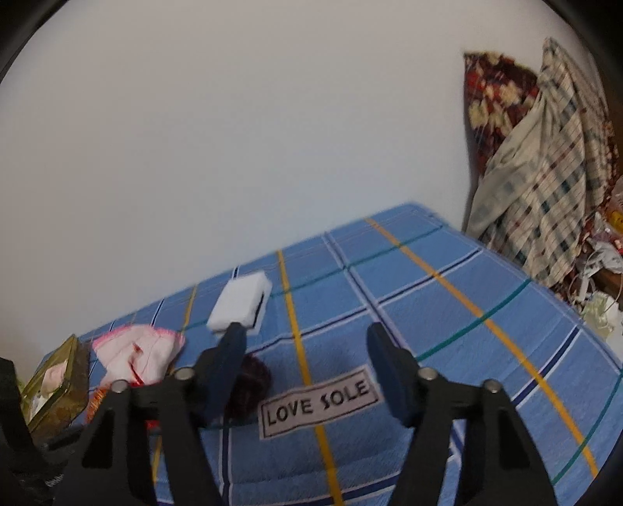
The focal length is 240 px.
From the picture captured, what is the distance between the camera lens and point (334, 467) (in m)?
0.108

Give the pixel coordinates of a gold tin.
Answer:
(58,385)

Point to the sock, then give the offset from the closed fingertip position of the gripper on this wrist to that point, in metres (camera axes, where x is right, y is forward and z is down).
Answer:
(140,352), offset (-0.180, 0.072, 0.058)

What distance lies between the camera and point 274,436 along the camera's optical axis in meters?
0.139

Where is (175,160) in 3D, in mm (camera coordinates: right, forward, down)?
(-193, 292, -155)

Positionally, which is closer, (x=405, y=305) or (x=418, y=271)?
(x=405, y=305)

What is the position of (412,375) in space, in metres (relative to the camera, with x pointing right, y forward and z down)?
(0.038, 0.073, 0.040)

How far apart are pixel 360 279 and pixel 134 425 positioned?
0.812 feet

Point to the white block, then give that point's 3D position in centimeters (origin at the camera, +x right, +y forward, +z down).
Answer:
[241,301], at (-6.7, 24.6, 3.9)

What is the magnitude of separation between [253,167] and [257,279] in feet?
0.554

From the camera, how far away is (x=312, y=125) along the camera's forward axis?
0.312 metres

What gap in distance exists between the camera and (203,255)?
14.60 inches

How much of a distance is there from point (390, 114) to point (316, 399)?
0.410 meters

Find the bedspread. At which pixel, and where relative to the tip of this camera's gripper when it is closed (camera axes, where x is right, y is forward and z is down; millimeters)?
(447,311), offset (125, 54, 5)

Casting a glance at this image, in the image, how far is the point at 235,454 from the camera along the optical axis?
130 millimetres

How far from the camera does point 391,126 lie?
0.333 metres

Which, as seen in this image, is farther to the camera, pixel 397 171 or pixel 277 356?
pixel 397 171

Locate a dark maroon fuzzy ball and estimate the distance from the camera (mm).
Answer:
(251, 383), 165 mm

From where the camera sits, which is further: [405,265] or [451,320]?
[405,265]

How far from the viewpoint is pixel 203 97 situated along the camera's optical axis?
0.256m

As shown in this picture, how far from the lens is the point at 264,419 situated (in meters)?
0.154

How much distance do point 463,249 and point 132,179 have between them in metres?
0.476
